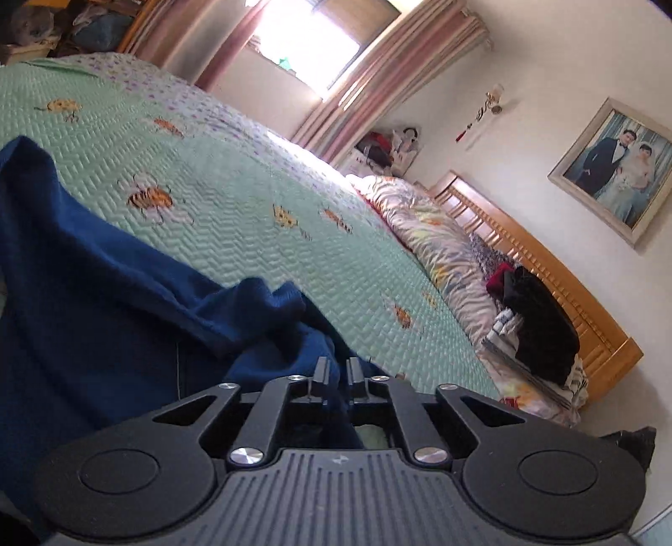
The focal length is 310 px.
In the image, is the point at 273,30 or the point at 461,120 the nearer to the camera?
the point at 273,30

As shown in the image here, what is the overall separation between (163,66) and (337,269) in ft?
6.717

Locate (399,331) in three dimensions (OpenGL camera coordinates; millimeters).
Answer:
(122, -86, -635)

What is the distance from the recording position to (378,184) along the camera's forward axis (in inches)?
68.01

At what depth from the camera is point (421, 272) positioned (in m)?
1.209

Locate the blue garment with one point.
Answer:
(105, 294)

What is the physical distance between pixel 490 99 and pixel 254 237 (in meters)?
2.374

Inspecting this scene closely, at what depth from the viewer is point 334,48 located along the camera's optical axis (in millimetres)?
2096

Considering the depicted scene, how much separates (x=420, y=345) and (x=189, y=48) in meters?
2.322

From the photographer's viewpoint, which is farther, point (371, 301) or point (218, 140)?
point (218, 140)

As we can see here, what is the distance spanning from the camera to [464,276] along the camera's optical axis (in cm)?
110.0

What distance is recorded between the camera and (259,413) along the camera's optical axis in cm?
7.7

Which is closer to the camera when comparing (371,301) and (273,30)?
(371,301)

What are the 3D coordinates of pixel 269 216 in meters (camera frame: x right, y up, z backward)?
(-0.146, 0.150, -0.620)

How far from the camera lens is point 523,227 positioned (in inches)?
59.59

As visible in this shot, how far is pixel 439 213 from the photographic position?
157.3 cm

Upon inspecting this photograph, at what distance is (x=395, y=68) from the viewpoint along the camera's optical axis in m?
2.111

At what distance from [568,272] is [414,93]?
2015 mm
